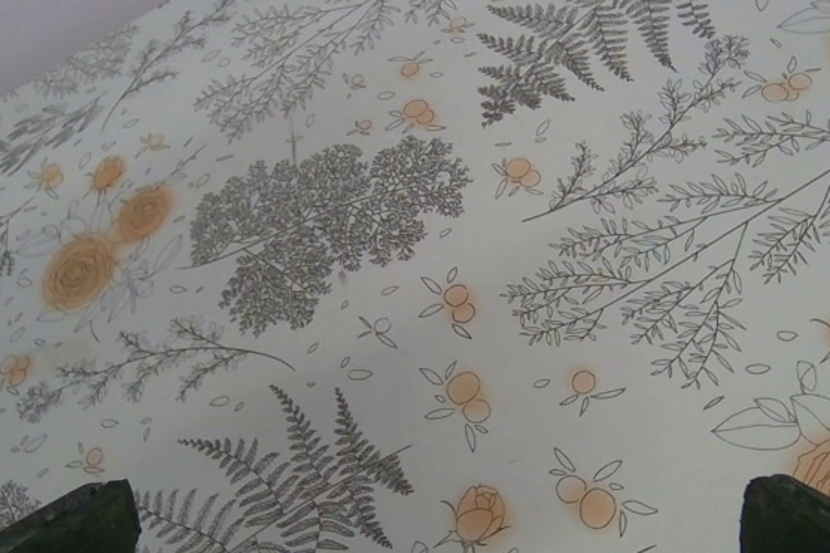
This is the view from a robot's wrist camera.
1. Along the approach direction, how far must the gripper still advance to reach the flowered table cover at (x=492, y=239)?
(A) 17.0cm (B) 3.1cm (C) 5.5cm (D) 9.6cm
(A) 17.0cm
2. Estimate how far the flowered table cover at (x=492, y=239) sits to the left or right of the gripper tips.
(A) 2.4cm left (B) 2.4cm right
(B) 2.4cm right
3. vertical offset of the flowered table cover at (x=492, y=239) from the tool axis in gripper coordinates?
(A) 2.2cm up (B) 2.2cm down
(B) 2.2cm down
